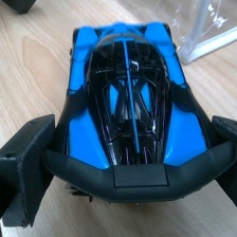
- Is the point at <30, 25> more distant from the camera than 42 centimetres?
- No
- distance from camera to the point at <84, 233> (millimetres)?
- About 113 millimetres
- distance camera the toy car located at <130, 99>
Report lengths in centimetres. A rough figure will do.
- About 9 centimetres
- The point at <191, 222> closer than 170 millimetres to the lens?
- Yes
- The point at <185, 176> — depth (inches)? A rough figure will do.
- About 3 inches
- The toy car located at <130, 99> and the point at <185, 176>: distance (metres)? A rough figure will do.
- About 0.03 metres
